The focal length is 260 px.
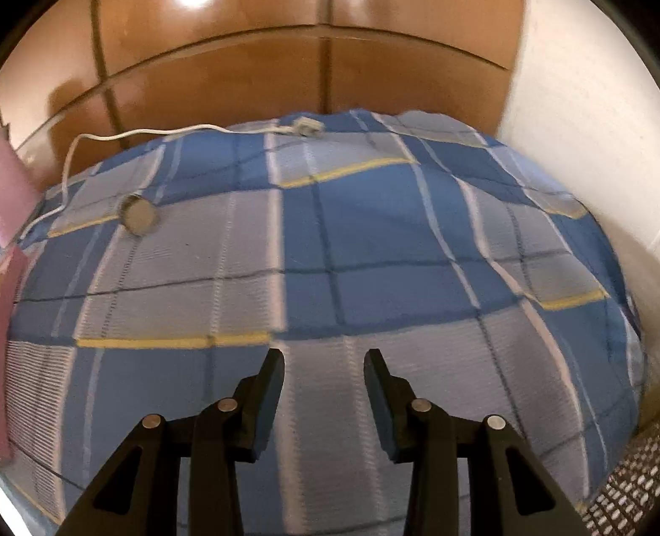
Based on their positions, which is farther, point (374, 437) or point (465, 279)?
point (465, 279)

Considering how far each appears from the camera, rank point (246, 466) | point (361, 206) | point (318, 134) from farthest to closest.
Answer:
point (318, 134) > point (361, 206) > point (246, 466)

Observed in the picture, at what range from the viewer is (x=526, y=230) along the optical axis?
0.183 metres

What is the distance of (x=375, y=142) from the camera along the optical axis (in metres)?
0.317

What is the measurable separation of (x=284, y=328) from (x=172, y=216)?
167mm

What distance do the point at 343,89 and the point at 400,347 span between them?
1.384 feet

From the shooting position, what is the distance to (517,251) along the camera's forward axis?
0.614ft

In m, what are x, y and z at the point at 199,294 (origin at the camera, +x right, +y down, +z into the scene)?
(-0.088, 0.017, 0.160)

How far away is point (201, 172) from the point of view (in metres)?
0.262

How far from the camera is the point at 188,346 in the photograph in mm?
135

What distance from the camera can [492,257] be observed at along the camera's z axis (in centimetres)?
19.4

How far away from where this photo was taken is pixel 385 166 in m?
0.222

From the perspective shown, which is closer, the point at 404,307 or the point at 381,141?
the point at 404,307

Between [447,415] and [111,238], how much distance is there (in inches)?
12.06

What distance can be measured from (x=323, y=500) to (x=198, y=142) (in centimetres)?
37.7

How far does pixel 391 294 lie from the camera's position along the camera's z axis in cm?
16.6

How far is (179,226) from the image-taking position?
206mm

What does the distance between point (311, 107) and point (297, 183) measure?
0.809 feet

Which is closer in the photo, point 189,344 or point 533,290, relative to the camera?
point 189,344

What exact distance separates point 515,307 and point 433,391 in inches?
3.64

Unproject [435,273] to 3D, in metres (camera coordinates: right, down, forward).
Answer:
(0.077, 0.003, 0.179)

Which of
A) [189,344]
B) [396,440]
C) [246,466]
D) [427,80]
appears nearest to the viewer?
[396,440]

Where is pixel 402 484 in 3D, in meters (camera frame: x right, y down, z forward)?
(0.036, 0.103, 0.089)
